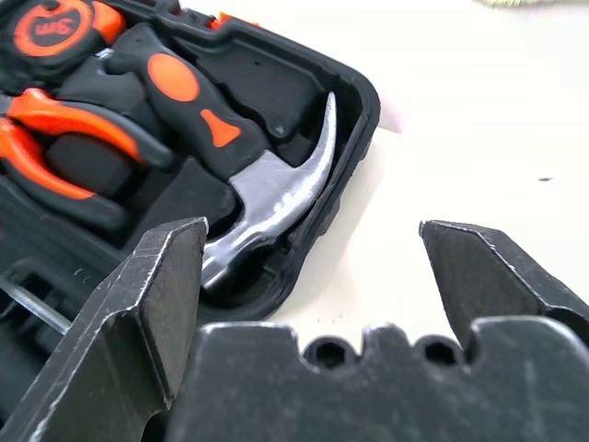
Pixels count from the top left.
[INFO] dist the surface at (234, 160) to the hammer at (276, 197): 1.1 inches.
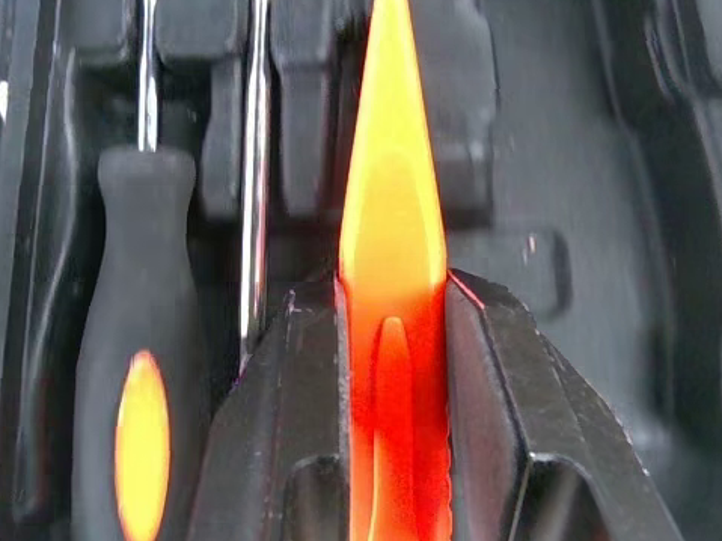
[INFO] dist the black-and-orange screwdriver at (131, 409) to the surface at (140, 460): 0.3 inches.
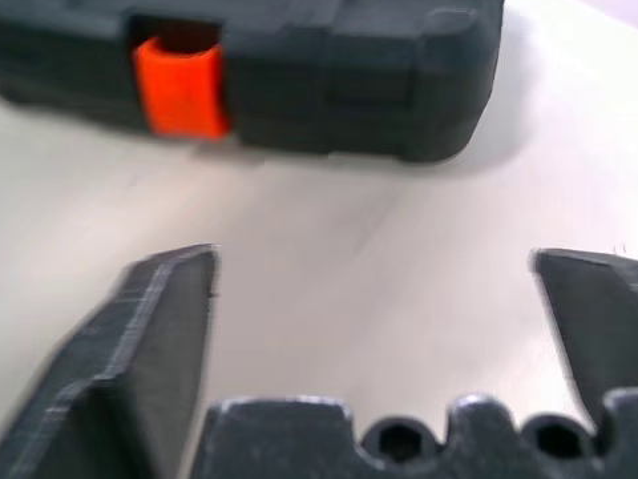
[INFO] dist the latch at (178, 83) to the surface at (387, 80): 2.7 inches.
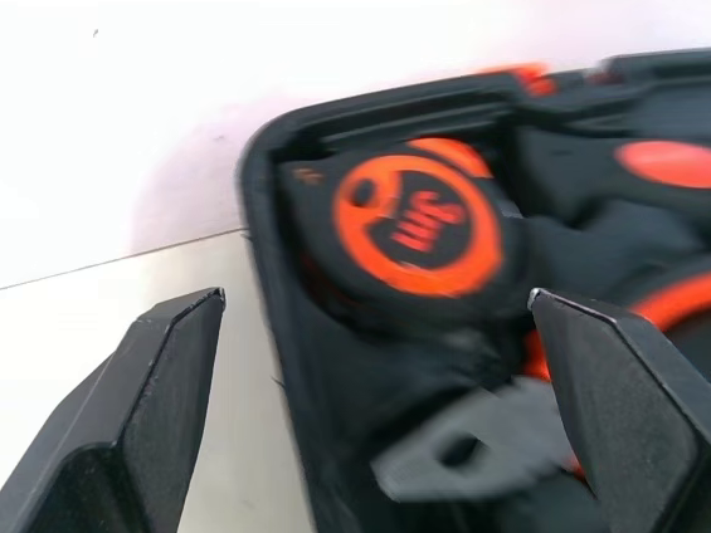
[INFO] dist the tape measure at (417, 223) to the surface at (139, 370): 3.5 inches.
